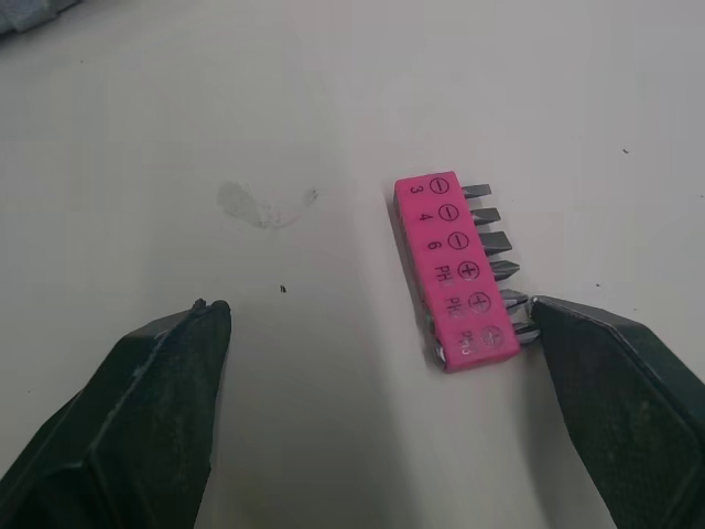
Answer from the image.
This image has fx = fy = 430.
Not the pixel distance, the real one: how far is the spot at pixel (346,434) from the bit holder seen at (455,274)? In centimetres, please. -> 4.2
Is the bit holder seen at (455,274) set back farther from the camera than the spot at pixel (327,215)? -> No.
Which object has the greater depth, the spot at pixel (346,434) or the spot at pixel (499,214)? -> spot at pixel (499,214)
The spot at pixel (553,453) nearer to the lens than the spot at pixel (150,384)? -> No.
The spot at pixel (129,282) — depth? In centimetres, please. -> 11.1
